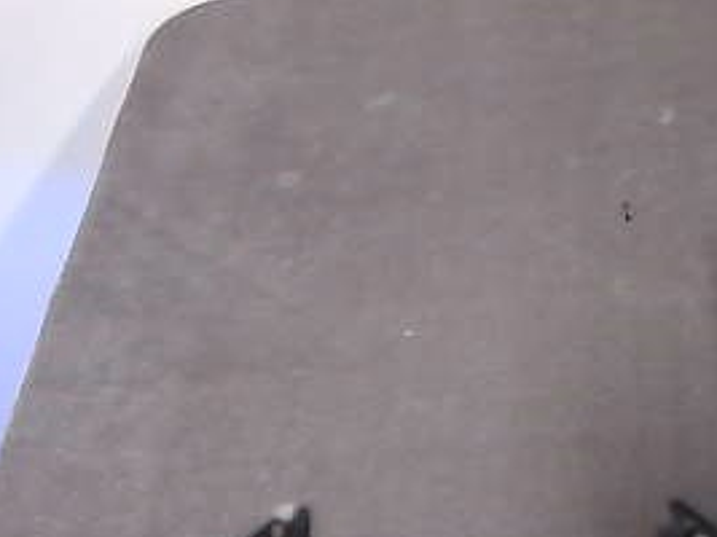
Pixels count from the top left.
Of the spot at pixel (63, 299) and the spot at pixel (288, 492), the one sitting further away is the spot at pixel (63, 299).
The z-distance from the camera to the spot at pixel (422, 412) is 61.6 centimeters.
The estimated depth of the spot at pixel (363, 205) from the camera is 74.0 centimeters.
